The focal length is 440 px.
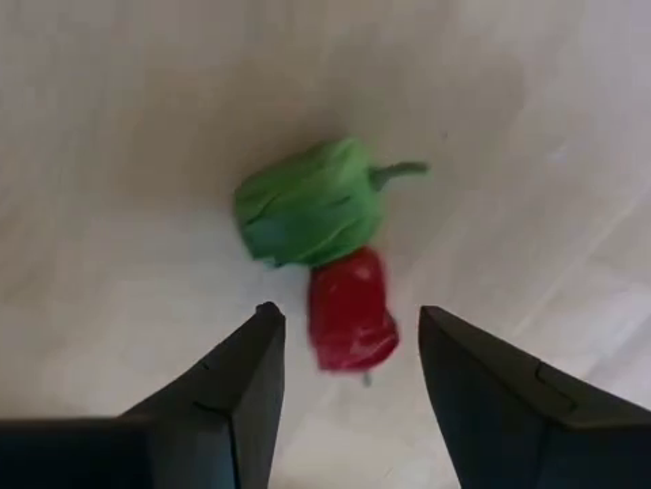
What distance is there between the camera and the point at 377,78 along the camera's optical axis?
104mm

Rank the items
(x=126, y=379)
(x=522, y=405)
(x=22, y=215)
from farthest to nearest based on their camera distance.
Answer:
(x=126, y=379)
(x=22, y=215)
(x=522, y=405)

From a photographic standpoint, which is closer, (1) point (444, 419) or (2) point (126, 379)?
(1) point (444, 419)

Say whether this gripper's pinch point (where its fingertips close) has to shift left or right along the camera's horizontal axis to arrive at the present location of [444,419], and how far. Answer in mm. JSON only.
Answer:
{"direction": "right", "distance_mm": 18}

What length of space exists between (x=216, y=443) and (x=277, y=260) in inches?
2.05

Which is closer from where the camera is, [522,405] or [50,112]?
[522,405]

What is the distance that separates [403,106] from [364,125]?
0.034 feet

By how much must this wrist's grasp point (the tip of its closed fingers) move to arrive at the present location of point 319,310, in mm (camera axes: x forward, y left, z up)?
(0, 8, 2)

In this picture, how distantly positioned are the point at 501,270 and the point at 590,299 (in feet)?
0.107

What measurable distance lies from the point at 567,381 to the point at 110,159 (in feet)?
0.361

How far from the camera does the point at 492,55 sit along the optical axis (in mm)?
103

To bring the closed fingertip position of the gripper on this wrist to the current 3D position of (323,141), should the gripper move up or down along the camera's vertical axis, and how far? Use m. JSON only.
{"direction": "up", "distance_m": 0.044}

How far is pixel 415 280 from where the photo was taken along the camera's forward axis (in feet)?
0.431

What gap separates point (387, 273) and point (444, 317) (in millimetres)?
32

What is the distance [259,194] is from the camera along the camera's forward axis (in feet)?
0.341

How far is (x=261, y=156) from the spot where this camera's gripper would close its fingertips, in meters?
0.047

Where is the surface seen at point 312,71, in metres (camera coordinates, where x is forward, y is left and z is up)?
(0.103, 0.003, 0.041)

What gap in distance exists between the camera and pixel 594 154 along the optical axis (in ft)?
0.381

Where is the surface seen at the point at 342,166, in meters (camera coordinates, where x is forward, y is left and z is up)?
(0.097, -0.004, 0.017)

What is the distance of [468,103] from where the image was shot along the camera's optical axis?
0.355ft

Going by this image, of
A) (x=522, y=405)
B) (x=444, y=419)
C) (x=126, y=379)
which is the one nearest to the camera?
(x=522, y=405)

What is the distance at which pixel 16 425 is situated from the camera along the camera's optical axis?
3.3cm

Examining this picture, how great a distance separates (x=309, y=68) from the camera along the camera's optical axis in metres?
0.102

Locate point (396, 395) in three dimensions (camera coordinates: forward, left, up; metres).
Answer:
(0.153, -0.025, -0.053)

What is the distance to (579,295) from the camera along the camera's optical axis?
0.137m

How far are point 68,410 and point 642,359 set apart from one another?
199mm

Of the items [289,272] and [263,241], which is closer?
[263,241]
